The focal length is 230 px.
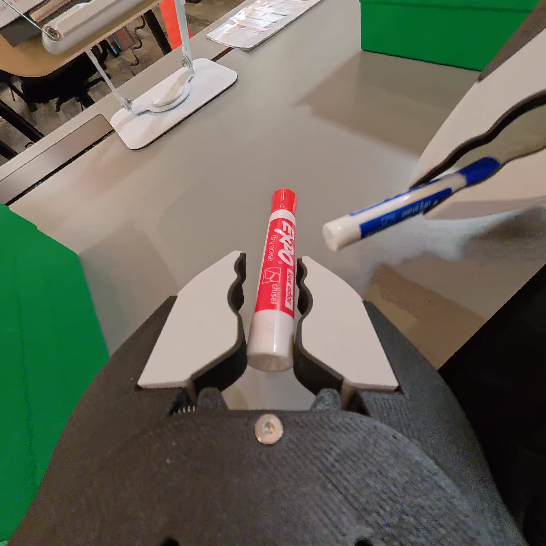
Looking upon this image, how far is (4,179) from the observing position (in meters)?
0.46

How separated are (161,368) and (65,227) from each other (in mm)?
390

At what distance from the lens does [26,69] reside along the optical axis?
255mm

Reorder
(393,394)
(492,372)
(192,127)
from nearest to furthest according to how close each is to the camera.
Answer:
(393,394), (492,372), (192,127)

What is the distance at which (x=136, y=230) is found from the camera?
0.954 ft

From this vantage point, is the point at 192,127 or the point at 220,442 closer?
the point at 220,442

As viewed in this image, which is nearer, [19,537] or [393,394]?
[19,537]

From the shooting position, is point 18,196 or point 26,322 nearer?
point 26,322

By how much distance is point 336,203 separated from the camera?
0.763 ft

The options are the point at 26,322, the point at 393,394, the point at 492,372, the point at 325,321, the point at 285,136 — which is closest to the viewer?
the point at 393,394

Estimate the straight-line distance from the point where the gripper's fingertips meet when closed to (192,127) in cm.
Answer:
33.8

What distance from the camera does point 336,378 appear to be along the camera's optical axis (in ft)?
0.21

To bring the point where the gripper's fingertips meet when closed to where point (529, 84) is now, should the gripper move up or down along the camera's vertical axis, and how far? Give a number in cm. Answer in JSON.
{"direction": "up", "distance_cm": 7.7}

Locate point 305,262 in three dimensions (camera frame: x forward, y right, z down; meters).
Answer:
(0.118, 0.017, -0.006)

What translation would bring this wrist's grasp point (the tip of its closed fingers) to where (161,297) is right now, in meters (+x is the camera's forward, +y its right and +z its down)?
(0.091, -0.113, 0.035)

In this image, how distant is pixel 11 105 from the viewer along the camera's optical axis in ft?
9.72

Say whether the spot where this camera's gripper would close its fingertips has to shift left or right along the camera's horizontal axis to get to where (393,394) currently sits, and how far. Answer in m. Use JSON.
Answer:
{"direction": "right", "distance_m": 0.034}

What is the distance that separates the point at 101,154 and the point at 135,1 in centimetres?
22.3

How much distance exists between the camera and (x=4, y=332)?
5.58 inches

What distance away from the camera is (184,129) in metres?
0.37

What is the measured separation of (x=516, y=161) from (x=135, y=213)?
35.9 cm

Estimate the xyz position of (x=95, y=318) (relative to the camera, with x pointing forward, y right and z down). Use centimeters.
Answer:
(23.8, -18.4, 4.7)

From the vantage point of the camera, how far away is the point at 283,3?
0.48 meters

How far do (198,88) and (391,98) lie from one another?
32.7cm

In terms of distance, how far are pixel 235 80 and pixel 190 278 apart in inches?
14.41

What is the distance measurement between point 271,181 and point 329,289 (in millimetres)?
207

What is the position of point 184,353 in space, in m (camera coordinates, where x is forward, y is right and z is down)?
(0.071, -0.027, 0.025)
